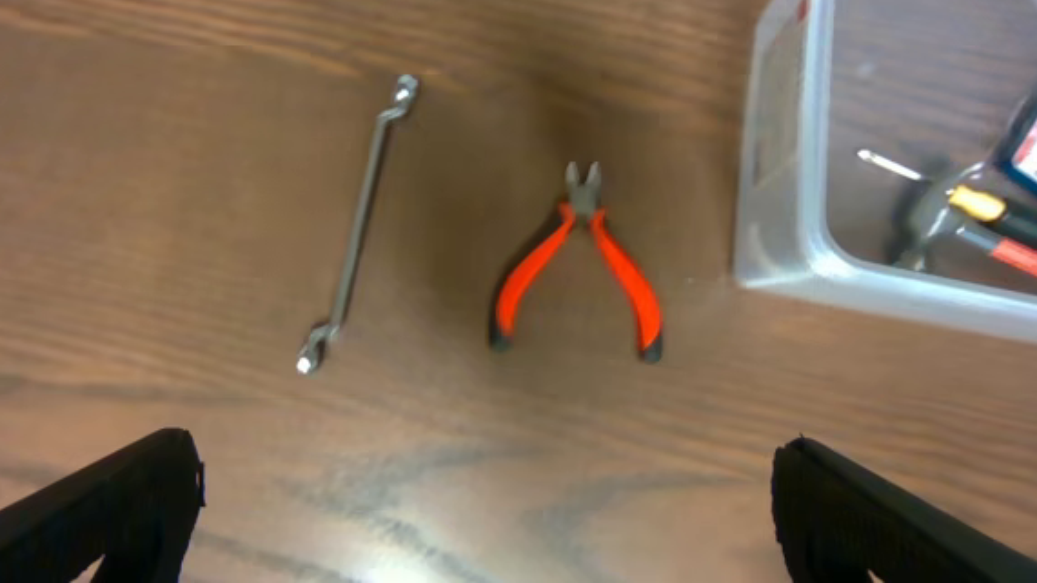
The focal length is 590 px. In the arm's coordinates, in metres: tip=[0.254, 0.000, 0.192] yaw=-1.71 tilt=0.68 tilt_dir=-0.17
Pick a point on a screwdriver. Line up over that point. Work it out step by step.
Screwdriver: at (1019, 222)
Spot straight below the gripper: (475, 414)
Error right in the image ≈ 0.281 m
Error up in the image ≈ 0.098 m
Image right, in the arm's axes = (cos(yaw), sin(yaw)) = (cos(-1.71), sin(-1.71)) = (-0.139, -0.990)
Image up, in the arm's axes = (-sin(yaw), cos(yaw)) = (0.990, -0.139)
Move = error right * image right + error up * image up = 0.281 * (-0.139, -0.990) + 0.098 * (0.990, -0.139) = (0.058, -0.292) m
Goal = tip + move = (0.254, 0.000) + (0.058, -0.292) = (0.312, -0.292) m
Length of the move = sqrt(0.058^2 + (-0.292)^2) = 0.298 m
Lined up before the move (within 0.02 m)? 0.298 >= 0.02, so no
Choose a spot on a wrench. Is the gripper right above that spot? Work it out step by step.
Wrench: at (325, 329)
Spot straight below the gripper: (475, 414)
Error right in the image ≈ -0.077 m
Error up in the image ≈ 0.042 m
Image right, in the arm's axes = (cos(yaw), sin(yaw)) = (cos(-1.71), sin(-1.71)) = (-0.139, -0.990)
Image up, in the arm's axes = (-sin(yaw), cos(yaw)) = (0.990, -0.139)
Move = error right * image right + error up * image up = -0.077 * (-0.139, -0.990) + 0.042 * (0.990, -0.139) = (0.052, 0.070) m
Goal = tip + move = (0.254, 0.000) + (0.052, 0.070) = (0.306, 0.070) m
Length of the move = sqrt(0.052^2 + 0.070^2) = 0.087 m
Lined up (within 0.02 m)? 0.087 >= 0.02, so no
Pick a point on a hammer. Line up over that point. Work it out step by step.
Hammer: at (947, 213)
Spot straight below the gripper: (475, 414)
Error right in the image ≈ 0.244 m
Error up in the image ≈ 0.102 m
Image right, in the arm's axes = (cos(yaw), sin(yaw)) = (cos(-1.71), sin(-1.71)) = (-0.139, -0.990)
Image up, in the arm's axes = (-sin(yaw), cos(yaw)) = (0.990, -0.139)
Move = error right * image right + error up * image up = 0.244 * (-0.139, -0.990) + 0.102 * (0.990, -0.139) = (0.067, -0.256) m
Goal = tip + move = (0.254, 0.000) + (0.067, -0.256) = (0.321, -0.256) m
Length of the move = sqrt(0.067^2 + (-0.256)^2) = 0.265 m
Lined up before the move (within 0.02 m)? 0.265 >= 0.02, so no
